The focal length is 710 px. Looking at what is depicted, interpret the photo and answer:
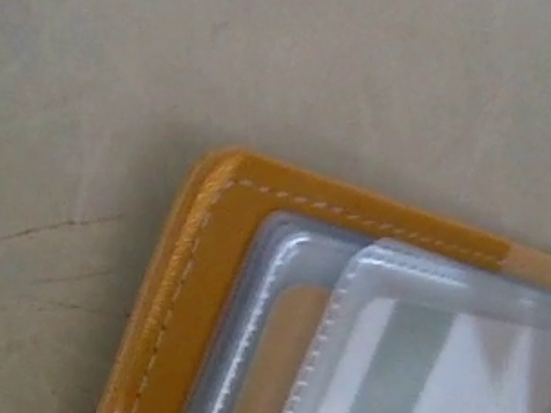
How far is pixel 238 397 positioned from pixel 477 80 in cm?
5.5

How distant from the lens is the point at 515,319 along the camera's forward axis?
119 mm

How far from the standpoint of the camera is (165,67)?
3.14 inches

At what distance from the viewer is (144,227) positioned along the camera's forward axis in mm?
84

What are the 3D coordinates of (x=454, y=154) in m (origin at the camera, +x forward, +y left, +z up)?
(0.104, -0.026, 0.007)

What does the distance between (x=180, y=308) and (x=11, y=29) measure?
36 millimetres

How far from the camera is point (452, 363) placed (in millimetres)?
115

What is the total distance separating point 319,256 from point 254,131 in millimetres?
19

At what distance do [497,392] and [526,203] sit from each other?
34 millimetres

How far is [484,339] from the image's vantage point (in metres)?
0.117

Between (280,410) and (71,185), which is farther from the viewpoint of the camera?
(280,410)

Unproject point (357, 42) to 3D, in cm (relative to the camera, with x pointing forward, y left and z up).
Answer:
(9.1, -1.0, 2.0)

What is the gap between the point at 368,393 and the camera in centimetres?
10.7

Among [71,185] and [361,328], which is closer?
[71,185]

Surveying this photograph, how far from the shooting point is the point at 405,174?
101 millimetres

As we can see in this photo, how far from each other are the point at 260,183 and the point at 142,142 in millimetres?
15

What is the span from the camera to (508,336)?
120 mm

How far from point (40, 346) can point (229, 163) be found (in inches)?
1.21

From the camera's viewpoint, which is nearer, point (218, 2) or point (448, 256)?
point (218, 2)

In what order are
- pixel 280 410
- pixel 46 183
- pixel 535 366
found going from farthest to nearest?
pixel 535 366
pixel 280 410
pixel 46 183

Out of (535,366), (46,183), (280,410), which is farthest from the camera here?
(535,366)

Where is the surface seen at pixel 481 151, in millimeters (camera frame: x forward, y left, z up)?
(107, -30, 8)

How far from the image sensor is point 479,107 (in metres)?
0.104
